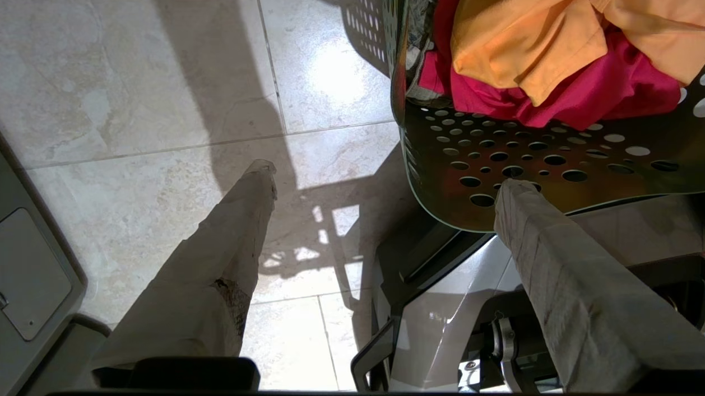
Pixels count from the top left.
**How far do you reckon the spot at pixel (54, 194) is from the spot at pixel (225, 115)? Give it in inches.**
I get 13.5 in.

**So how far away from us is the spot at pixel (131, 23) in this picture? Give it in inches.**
Roughly 20.1 in.

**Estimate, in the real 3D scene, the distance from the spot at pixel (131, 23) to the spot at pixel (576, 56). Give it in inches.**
Somewhere around 21.8 in.

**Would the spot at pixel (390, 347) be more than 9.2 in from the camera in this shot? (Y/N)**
Y

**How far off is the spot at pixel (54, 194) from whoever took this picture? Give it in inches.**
The depth is 24.9 in.

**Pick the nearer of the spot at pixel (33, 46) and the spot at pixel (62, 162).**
The spot at pixel (33, 46), it seems.

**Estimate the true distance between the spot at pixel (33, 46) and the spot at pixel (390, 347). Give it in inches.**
~25.9 in

